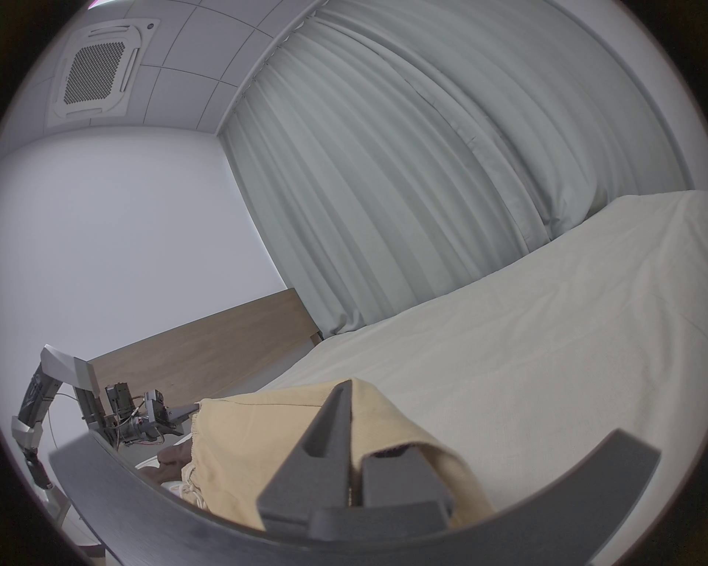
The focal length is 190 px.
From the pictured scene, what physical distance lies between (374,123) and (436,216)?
61.5 cm

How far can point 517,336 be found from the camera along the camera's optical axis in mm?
285

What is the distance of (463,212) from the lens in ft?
2.628

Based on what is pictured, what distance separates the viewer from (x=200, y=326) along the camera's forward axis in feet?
2.830

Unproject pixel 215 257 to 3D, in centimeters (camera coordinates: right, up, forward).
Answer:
(-95.3, 18.3, 114.9)

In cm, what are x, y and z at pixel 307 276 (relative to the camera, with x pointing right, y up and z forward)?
(-32.2, 5.1, 133.2)

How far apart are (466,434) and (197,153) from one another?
245.5 cm

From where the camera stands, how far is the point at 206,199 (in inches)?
48.52

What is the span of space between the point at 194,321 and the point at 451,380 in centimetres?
118.0

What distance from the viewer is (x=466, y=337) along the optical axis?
404mm

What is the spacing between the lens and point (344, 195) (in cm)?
106.4

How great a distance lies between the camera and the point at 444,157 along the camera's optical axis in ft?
2.494

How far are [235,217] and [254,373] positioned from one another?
121.5cm

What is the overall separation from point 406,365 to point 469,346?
16.2 cm

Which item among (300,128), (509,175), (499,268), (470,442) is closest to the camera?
(470,442)

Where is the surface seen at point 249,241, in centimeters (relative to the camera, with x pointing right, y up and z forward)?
(-82.8, 33.4, 139.7)

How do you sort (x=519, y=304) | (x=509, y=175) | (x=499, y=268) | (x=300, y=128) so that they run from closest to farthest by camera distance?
1. (x=519, y=304)
2. (x=509, y=175)
3. (x=499, y=268)
4. (x=300, y=128)

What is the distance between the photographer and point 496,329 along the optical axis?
1.158 feet

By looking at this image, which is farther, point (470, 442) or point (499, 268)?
point (499, 268)

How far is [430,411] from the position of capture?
25.2 centimetres

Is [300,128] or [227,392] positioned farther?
[300,128]

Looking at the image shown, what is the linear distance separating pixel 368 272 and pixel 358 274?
0.085 meters

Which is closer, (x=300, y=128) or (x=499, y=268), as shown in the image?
(x=499, y=268)
